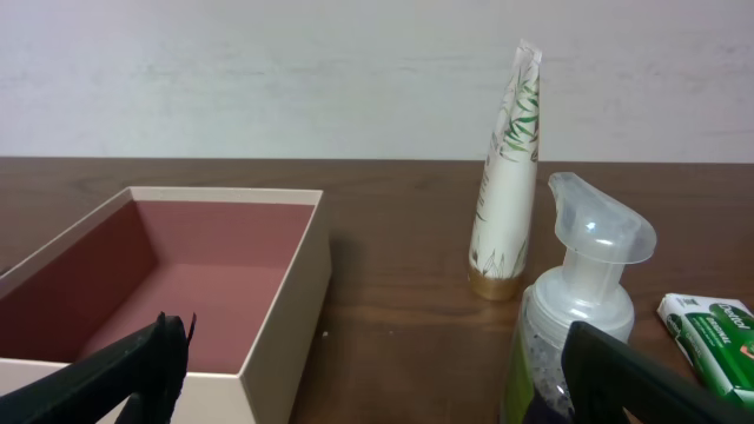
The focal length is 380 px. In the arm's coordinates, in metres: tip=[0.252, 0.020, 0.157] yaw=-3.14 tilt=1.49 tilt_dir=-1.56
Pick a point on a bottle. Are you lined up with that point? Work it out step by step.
Bottle: pixel (606, 234)
Spot straight below the gripper: below the picture
Error right in the picture ≈ 0.086 m
Error up in the picture ≈ 0.054 m
Picture right, in the arm's axes = (cos(yaw), sin(yaw)) = (cos(-3.14), sin(-3.14)) = (-1.000, -0.002)
Picture up, in the arm's axes = (-sin(yaw), cos(yaw)) = (0.002, -1.000)
Move = error right · picture right + error up · picture up = 0.086 · (-1.000, -0.002) + 0.054 · (0.002, -1.000) = (-0.086, -0.054) m
Target = tip + move = (0.252, 0.020) + (-0.086, -0.054) = (0.166, -0.034) m
Length of the move = √((-0.086)² + (-0.054)²) = 0.102 m
Lined up (within 0.02 m)? 0.102 ≥ 0.02, so no
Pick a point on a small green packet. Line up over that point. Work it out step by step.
Small green packet: pixel (708, 322)
Spot straight below the gripper: below the picture
Error right in the picture ≈ 0.230 m
Error up in the picture ≈ 0.136 m
Picture right, in the arm's axes = (cos(yaw), sin(yaw)) = (cos(-3.14), sin(-3.14)) = (-1.000, -0.002)
Picture up, in the arm's axes = (-sin(yaw), cos(yaw)) = (0.002, -1.000)
Move = error right · picture right + error up · picture up = 0.230 · (-1.000, -0.002) + 0.136 · (0.002, -1.000) = (-0.230, -0.136) m
Target = tip + move = (0.252, 0.020) + (-0.230, -0.136) = (0.022, -0.116) m
Length of the move = √((-0.230)² + (-0.136)²) = 0.267 m
Already lined up (within 0.02 m)? 0.267 ≥ 0.02, so no
